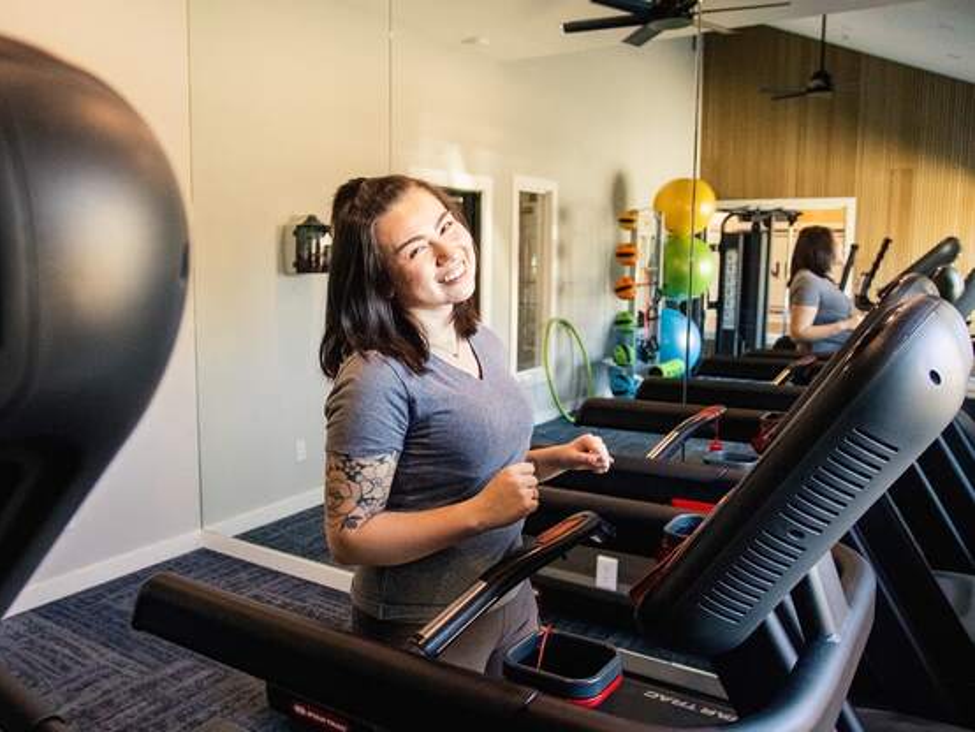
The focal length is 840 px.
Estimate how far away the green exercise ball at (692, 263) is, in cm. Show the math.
Opposite edges: (689, 237), (689, 298)
True size ≈ 23.8 cm
Size in pixels = 298 - 237 = 61 px
Distance from the camera = focal length × true size / size in pixels = 840 × 23.8 / 61 = 327.7 cm
